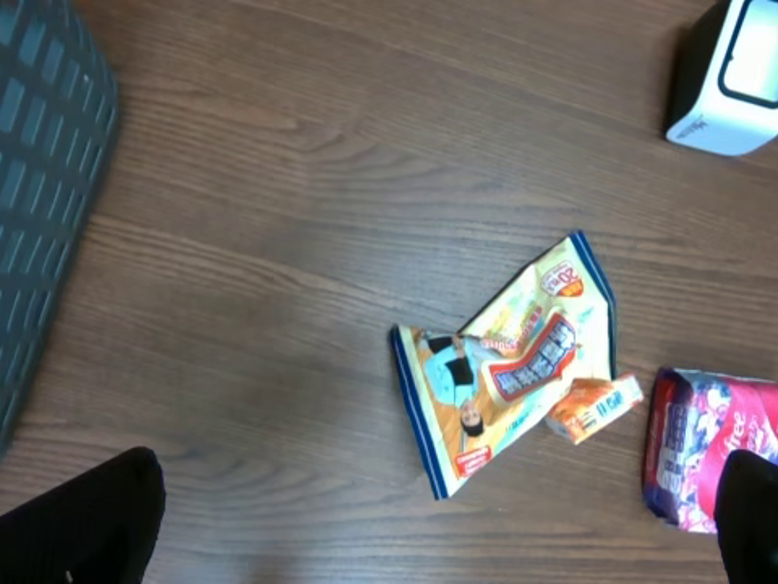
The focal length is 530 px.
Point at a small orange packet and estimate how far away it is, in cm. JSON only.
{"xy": [592, 404], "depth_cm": 42.8}
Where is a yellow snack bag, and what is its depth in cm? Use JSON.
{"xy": [511, 357], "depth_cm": 43.8}
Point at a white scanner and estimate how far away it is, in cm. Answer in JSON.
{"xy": [746, 73], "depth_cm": 44.4}
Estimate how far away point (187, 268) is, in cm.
42.9
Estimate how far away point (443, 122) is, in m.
0.47
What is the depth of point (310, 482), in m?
0.44
